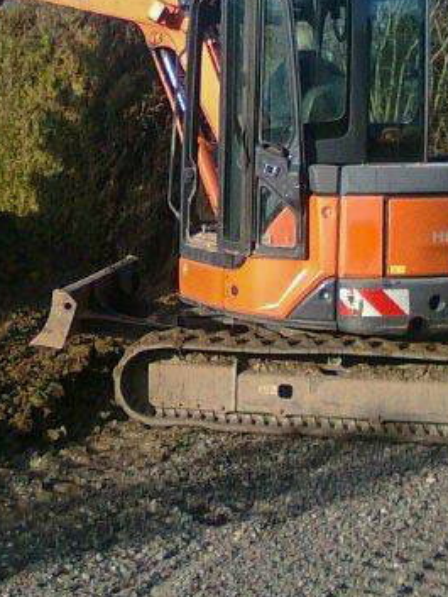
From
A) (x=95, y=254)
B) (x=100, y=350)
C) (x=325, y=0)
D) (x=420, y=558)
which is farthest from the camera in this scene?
(x=95, y=254)

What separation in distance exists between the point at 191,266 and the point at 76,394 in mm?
1087

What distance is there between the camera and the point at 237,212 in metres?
6.77

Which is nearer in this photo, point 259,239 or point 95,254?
point 259,239

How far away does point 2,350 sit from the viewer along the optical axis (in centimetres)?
812

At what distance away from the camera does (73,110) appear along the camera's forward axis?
12.5 metres

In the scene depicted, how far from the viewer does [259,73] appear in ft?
21.4

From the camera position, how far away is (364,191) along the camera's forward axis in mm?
6401

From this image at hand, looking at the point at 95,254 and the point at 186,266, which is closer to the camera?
the point at 186,266

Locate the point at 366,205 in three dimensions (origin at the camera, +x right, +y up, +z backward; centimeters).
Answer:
(76, 50, -640)

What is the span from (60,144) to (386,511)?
798 cm

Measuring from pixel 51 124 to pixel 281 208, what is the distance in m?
6.59

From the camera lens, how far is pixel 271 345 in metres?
6.71

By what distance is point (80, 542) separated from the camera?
4.98 m

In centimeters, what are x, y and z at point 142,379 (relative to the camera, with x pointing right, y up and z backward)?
(-49, -49, -715)

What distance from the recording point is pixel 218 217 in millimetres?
6873

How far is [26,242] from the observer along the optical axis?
11297 mm

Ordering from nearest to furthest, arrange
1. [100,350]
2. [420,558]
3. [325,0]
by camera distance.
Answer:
1. [420,558]
2. [325,0]
3. [100,350]

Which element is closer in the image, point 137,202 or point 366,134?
point 366,134

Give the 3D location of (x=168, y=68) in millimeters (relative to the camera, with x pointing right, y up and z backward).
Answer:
(-391, 1610, -8220)

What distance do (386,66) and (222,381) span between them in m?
2.04

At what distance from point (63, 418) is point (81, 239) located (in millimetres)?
5564

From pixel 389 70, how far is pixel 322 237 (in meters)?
1.11
